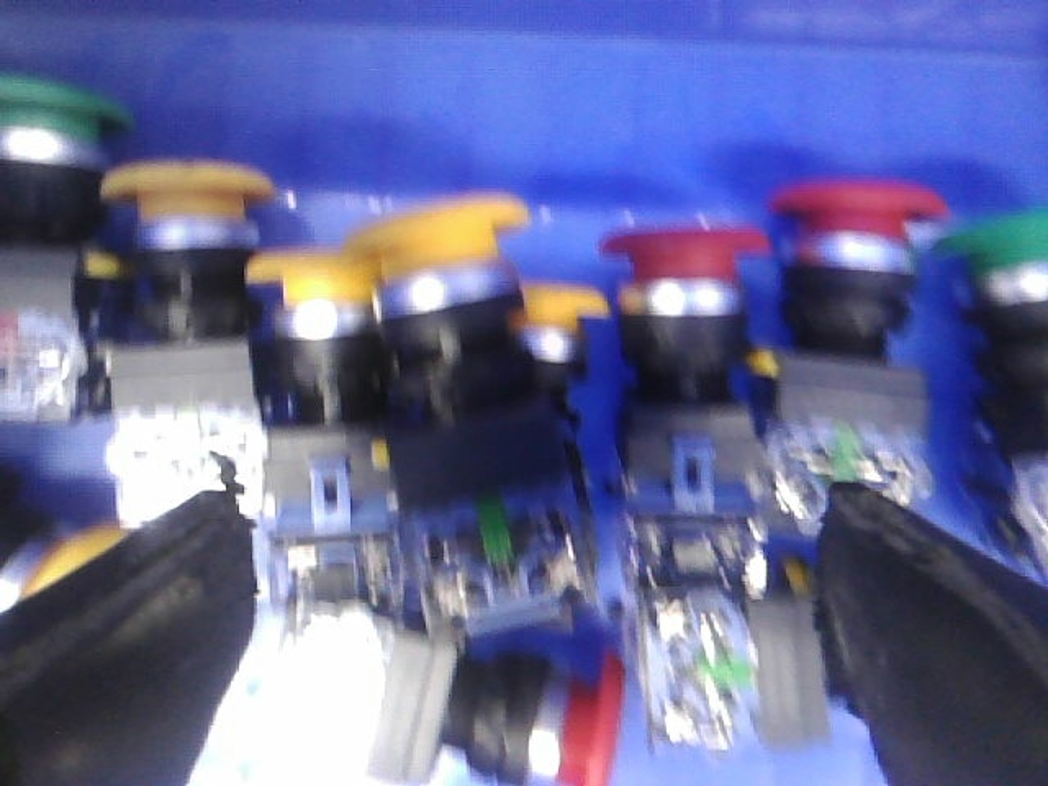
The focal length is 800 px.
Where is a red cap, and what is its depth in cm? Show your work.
Position in the image: (682, 252)
Endpoints: (685, 228), (685, 277)
Size in the image = 277 - 228 = 49 px
True size ≈ 1.1 cm
Distance = focal length × true size / size in the image = 800 × 1.1 / 49 = 18.0 cm
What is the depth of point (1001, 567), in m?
0.076
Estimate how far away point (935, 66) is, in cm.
20.6
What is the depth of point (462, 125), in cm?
21.1
